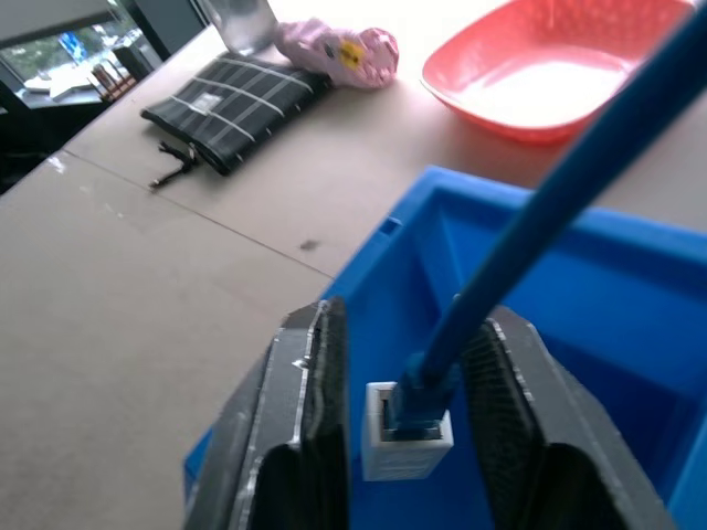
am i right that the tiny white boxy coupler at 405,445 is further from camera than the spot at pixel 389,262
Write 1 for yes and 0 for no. 0
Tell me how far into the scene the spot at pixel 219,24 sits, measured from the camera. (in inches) About 21.5 inches
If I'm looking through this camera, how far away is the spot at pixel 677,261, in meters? About 0.126 meters
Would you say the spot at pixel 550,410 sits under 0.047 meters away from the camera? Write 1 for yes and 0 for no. 0
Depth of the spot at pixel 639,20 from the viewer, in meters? About 0.296 meters
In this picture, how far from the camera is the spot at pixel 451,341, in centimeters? About 7.1 centimeters
